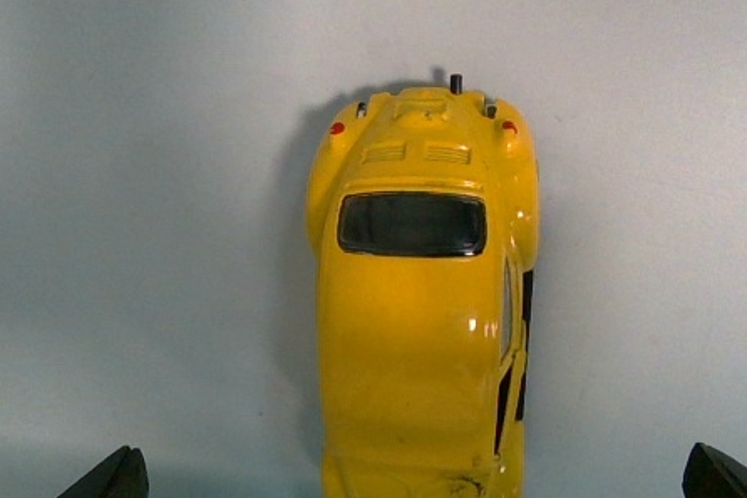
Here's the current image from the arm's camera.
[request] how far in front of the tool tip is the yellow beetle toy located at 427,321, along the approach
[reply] 1.8 cm
